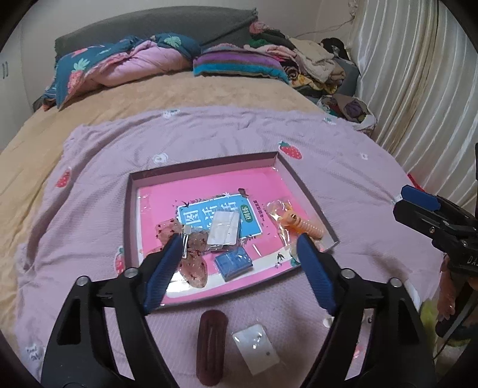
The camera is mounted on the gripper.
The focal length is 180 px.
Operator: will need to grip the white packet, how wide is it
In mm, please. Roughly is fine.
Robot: 41
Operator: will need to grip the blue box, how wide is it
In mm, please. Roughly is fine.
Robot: 44
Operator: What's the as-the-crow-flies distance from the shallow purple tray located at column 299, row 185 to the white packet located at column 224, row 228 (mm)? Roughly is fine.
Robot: 169
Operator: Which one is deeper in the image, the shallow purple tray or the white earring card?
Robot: shallow purple tray
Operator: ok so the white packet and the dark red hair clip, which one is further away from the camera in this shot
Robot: white packet
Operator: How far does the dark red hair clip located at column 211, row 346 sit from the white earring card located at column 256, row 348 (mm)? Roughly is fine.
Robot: 54
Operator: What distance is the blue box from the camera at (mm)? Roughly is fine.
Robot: 226
